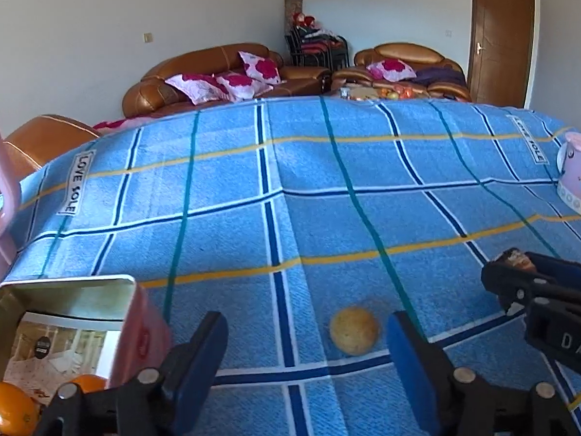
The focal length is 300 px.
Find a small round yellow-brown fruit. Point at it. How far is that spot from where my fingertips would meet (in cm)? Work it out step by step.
Where the fingertips would meet: pixel (305, 317), depth ≈ 13.1 cm
Small round yellow-brown fruit: pixel (353, 325), depth ≈ 14.7 cm
Forward = object depth − fingertip depth = 14.7 − 13.1 = 1.6 cm
Right of the fingertips ≈ 2.5 cm
Down from the fingertips ≈ 0.9 cm
Distance = √(forward² + right² + down²) = √(1.6² + 2.5² + 0.9²) = 3.1 cm
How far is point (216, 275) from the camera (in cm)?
20.1
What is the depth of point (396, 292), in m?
0.186
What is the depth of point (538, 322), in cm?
8.4
